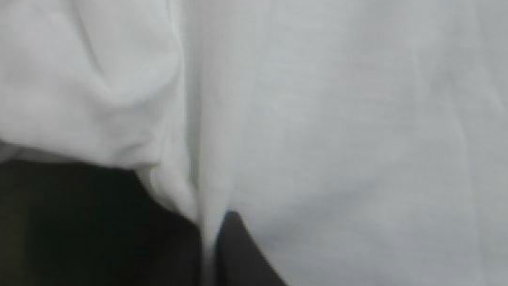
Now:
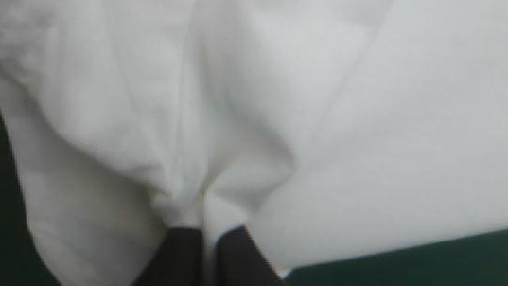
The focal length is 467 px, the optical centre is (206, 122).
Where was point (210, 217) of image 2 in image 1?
moved
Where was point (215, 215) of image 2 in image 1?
moved
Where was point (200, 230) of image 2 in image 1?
on the gripper
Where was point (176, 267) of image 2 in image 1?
on the gripper
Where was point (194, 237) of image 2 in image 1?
on the gripper
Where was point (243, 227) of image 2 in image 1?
on the gripper
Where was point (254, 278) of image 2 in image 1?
on the gripper
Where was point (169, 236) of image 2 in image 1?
on the gripper
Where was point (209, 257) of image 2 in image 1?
on the gripper
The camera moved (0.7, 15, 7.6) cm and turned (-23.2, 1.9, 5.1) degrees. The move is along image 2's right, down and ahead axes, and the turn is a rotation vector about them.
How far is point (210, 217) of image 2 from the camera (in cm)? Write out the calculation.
Match in image 1: it moved, so can't triangulate
Estimated depth ≈ 11.1 cm
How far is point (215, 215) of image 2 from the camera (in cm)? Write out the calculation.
Match in image 1: it moved, so can't triangulate
Estimated depth ≈ 11.1 cm
